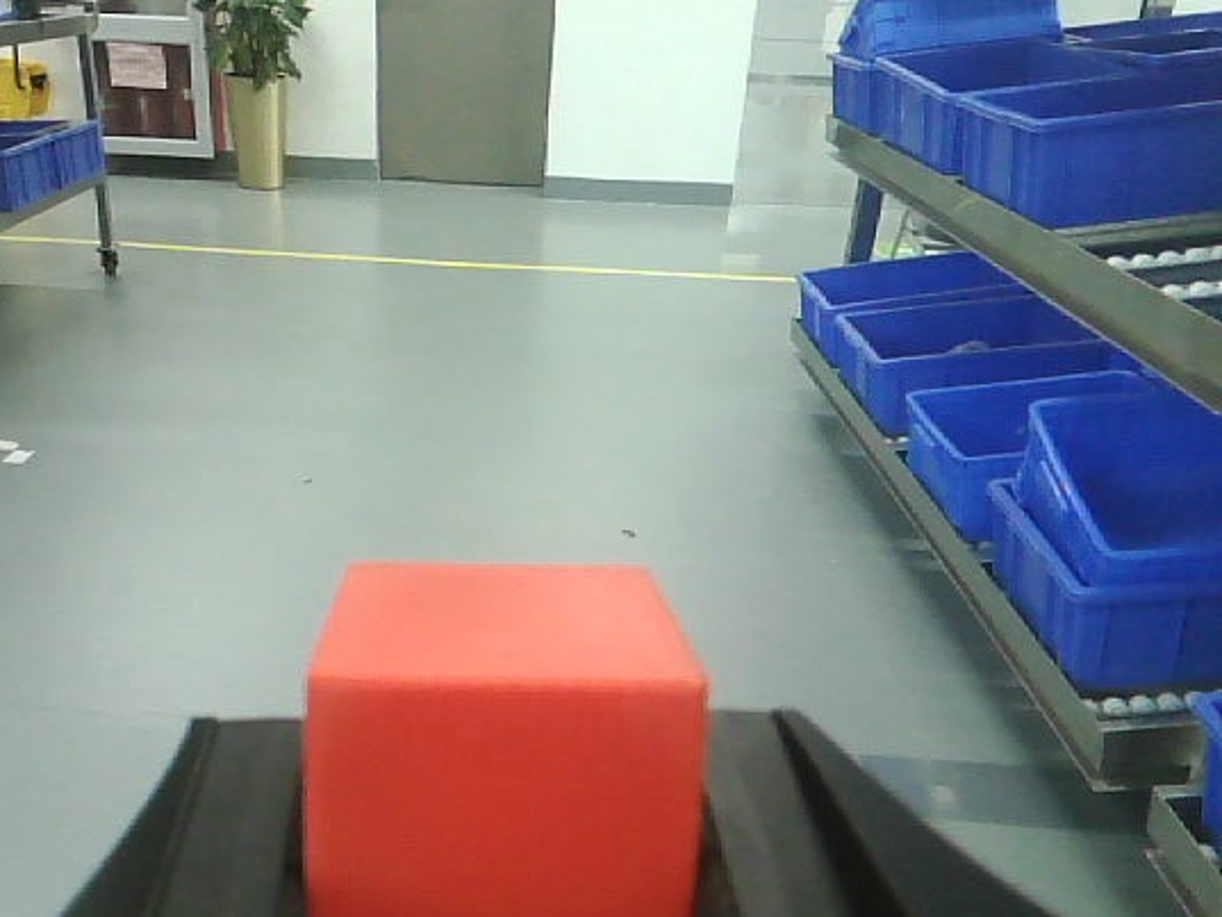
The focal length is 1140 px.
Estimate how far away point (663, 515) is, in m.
2.41
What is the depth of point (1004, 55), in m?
2.31
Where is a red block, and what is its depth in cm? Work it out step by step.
Location: (506, 715)
Edge pixels: (305, 796), (699, 801)
Size in pixels = √((699 - 305)² + (801 - 796)²) = 394 px
Real size ≈ 3.3 cm
Depth = focal length · real size / size in pixels = 1140 · 3.3 / 394 = 9.5 cm
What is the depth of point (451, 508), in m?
2.43
